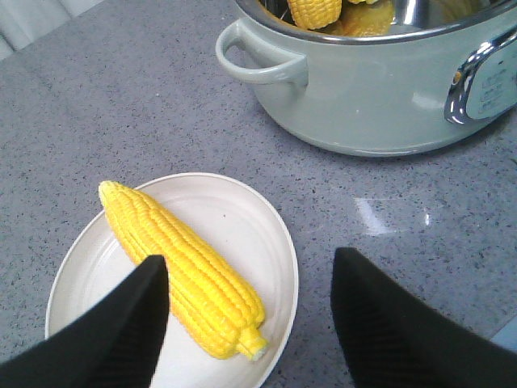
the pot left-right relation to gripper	Right.
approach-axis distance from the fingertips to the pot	160 mm.
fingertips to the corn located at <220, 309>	155 mm.
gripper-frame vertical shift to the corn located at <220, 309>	Down: 106 mm.
